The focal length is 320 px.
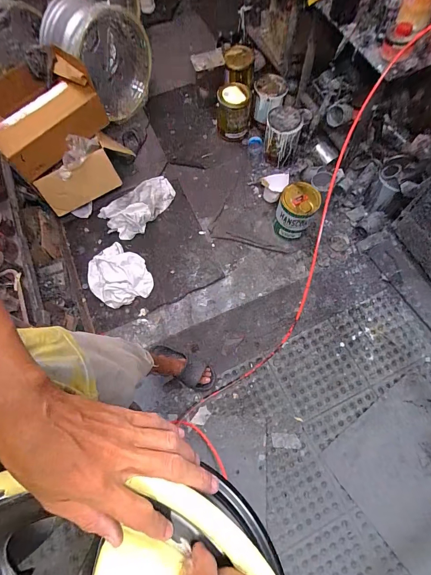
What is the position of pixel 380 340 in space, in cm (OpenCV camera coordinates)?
(64.5, 20.7, 121.6)

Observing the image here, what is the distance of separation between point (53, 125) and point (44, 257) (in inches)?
21.29

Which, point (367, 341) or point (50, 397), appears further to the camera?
point (367, 341)

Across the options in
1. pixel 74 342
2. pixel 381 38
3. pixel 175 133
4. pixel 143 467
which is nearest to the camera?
pixel 143 467

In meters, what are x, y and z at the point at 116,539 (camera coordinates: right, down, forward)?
(-0.081, 0.207, 0.260)

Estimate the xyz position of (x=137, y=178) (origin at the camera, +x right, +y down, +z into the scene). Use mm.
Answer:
(-402, -558, 1657)

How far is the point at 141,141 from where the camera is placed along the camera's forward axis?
1557 millimetres

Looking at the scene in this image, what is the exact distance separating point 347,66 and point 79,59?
3.815 feet

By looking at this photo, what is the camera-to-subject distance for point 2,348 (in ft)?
0.911

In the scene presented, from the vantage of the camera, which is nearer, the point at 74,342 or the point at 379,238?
the point at 74,342

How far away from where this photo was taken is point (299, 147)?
1506 millimetres

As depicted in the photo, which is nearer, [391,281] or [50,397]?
[50,397]

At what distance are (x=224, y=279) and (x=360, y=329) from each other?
1.907 feet

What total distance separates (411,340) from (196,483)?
1.212m

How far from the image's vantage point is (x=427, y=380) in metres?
1.145

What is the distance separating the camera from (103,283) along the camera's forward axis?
134.8 centimetres

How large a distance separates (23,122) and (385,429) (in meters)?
1.812

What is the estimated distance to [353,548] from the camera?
3.244ft

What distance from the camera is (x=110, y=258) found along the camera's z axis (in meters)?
1.376

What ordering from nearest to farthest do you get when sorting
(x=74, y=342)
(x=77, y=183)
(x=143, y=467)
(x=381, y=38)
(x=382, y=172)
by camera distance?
(x=143, y=467) < (x=74, y=342) < (x=381, y=38) < (x=382, y=172) < (x=77, y=183)

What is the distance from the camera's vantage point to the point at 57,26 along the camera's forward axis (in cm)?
174.5

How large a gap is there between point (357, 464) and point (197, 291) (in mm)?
859

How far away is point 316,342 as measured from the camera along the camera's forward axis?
4.047 ft
